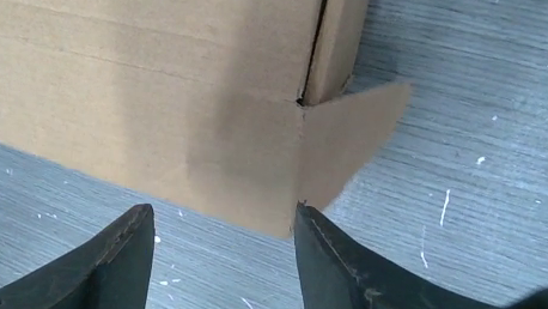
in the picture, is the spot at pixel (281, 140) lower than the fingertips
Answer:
No
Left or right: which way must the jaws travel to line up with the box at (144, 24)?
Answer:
Left
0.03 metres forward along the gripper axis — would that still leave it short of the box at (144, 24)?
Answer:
Yes
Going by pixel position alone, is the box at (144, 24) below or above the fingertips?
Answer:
Above
